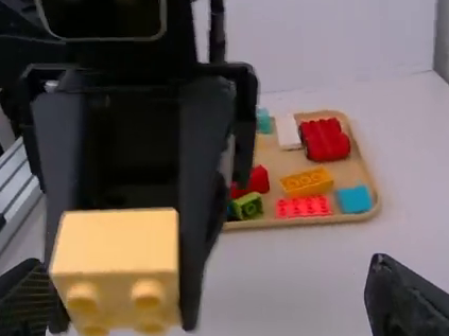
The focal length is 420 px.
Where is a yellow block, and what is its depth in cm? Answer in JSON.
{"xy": [113, 269], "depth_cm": 10.2}
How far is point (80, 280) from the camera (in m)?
0.102
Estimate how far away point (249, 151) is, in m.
0.195
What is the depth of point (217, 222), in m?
0.167
